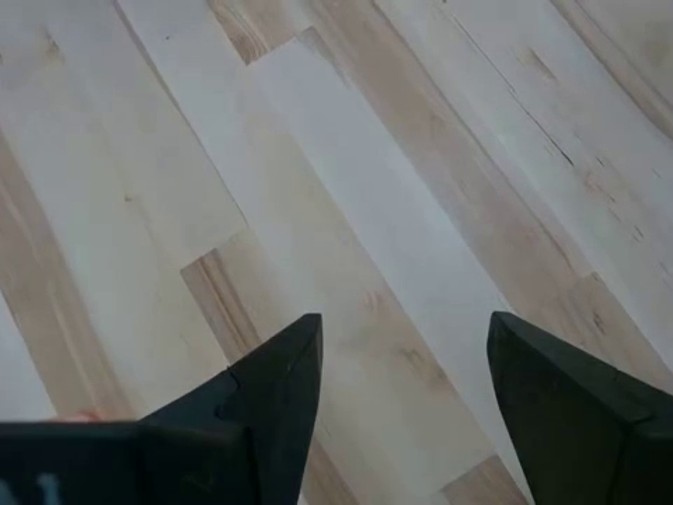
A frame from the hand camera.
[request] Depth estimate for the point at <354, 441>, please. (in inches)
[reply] The point at <354, 441> sits about 8.4 inches away.
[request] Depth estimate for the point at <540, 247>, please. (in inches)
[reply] The point at <540, 247> sits about 8.5 inches away.
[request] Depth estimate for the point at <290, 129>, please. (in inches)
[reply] The point at <290, 129> sits about 9.7 inches away.
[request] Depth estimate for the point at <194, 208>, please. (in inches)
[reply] The point at <194, 208> sits about 9.7 inches away.
